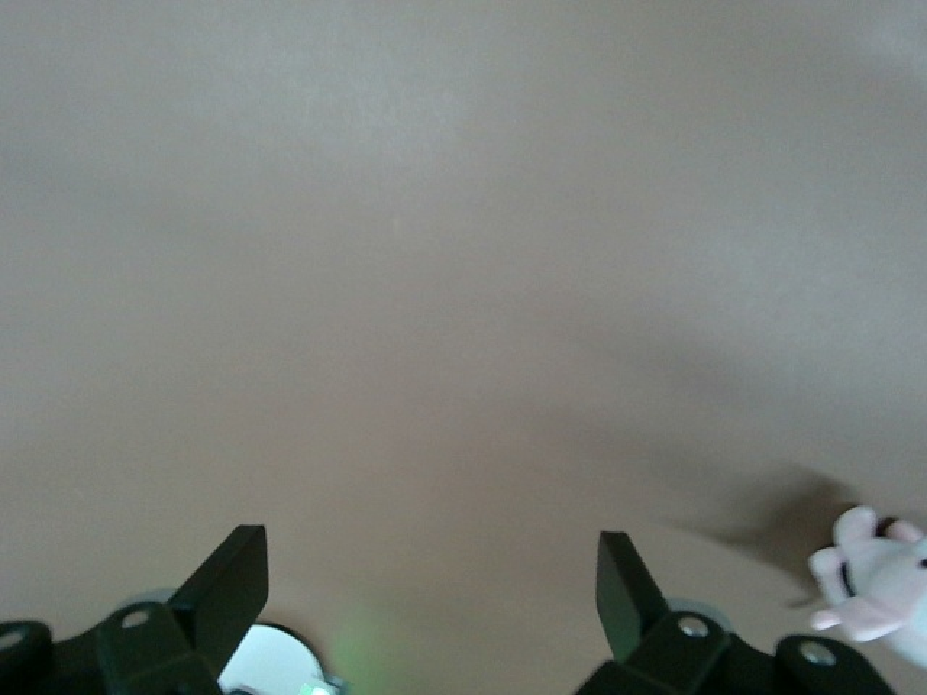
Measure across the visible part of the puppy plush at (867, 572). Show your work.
Real size ~ 12.9 cm
Edges: (867, 506), (867, 642)
Apparent size = 642 - 506 = 136 px
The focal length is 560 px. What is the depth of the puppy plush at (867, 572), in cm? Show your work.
Distance from the camera = focal length * real size / apparent size = 560 * 12.9 / 136 = 53.1 cm
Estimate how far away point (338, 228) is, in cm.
54.8
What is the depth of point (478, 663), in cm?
65.6
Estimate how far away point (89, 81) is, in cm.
53.6
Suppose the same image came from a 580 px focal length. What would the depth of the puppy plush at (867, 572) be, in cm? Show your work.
Distance from the camera = focal length * real size / apparent size = 580 * 12.9 / 136 = 55.0 cm
